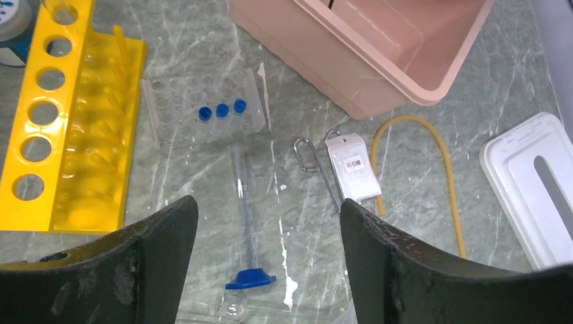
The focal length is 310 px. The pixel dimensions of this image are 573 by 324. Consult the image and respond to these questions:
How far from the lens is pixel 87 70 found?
1.128 ft

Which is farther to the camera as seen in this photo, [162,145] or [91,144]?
[162,145]

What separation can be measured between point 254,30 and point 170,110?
154 millimetres

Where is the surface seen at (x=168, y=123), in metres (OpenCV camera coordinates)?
(-0.144, -0.046, 0.370)

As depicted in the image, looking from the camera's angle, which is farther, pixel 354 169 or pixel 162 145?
pixel 354 169

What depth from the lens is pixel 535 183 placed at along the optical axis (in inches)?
20.68

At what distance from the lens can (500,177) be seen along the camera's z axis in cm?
50.5

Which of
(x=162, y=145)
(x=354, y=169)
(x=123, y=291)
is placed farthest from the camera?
(x=354, y=169)

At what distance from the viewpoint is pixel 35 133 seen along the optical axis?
9.81 inches

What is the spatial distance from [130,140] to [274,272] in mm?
232

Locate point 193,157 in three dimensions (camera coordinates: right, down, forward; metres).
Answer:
(-0.115, -0.006, 0.374)

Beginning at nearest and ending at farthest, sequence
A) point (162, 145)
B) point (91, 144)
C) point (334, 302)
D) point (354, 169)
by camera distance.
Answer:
point (91, 144), point (162, 145), point (334, 302), point (354, 169)

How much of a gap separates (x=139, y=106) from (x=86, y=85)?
0.193 feet

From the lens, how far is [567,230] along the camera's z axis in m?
0.53

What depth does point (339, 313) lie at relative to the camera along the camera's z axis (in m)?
0.39

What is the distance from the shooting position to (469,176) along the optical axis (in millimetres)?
504

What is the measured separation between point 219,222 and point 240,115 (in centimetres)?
13.2

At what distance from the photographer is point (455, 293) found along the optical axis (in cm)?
5.2

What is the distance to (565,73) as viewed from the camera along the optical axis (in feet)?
2.13

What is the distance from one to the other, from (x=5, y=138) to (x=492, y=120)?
0.71m

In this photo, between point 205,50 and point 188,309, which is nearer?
point 188,309

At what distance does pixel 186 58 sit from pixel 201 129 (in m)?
0.10

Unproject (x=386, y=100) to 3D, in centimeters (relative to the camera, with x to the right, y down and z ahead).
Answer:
(11.7, -7.2, 36.1)
